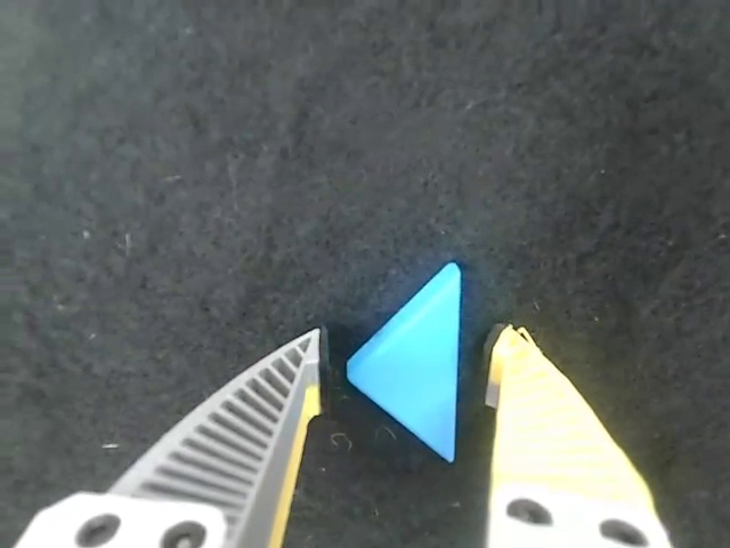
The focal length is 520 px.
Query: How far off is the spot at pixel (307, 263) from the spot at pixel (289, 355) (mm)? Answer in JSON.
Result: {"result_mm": 20}
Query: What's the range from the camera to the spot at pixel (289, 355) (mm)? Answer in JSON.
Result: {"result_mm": 110}
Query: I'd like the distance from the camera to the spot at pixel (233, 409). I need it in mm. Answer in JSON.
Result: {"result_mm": 96}
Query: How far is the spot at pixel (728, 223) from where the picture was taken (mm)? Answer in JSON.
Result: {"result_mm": 111}
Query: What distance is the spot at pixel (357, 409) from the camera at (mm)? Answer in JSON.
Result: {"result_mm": 126}
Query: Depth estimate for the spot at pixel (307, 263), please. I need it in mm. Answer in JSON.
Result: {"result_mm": 114}
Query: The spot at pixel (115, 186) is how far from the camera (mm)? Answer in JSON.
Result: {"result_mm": 107}
